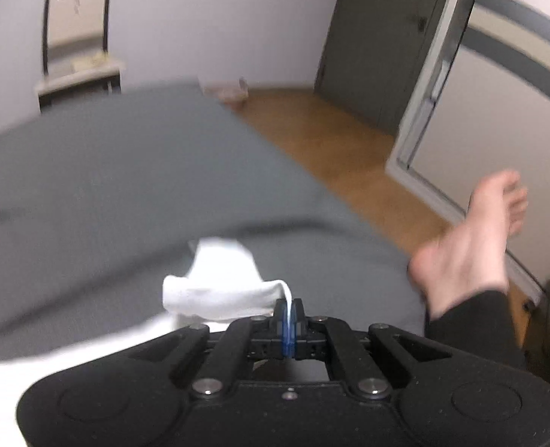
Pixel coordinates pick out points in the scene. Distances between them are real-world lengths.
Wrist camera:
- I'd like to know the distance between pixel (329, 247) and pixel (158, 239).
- 152 millimetres
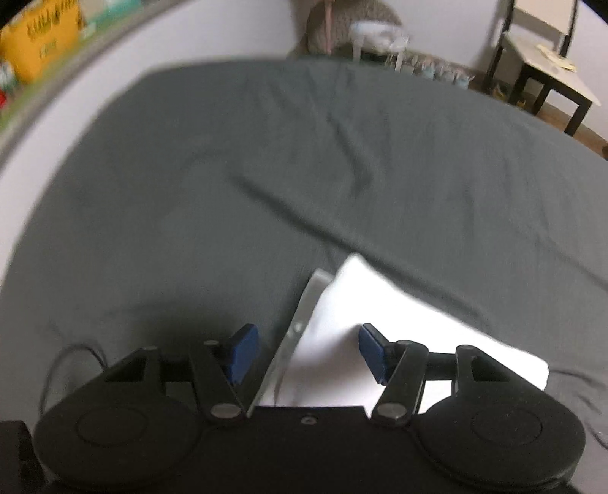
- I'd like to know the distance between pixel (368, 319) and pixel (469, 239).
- 134 millimetres
